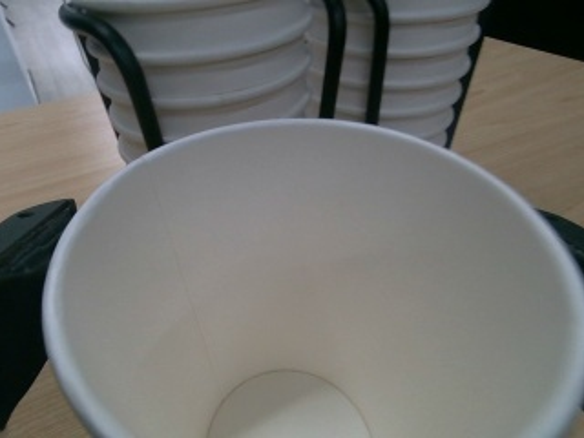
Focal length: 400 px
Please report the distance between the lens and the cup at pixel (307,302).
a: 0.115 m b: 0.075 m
a: 0.115 m
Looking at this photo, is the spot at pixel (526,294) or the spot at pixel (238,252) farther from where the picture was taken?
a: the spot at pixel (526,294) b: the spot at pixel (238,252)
b: the spot at pixel (238,252)
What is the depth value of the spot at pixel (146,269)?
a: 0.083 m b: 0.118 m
a: 0.083 m
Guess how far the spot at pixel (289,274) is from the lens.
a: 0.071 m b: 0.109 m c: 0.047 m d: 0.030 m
b: 0.109 m
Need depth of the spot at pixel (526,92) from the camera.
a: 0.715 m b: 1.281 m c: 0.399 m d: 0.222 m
c: 0.399 m
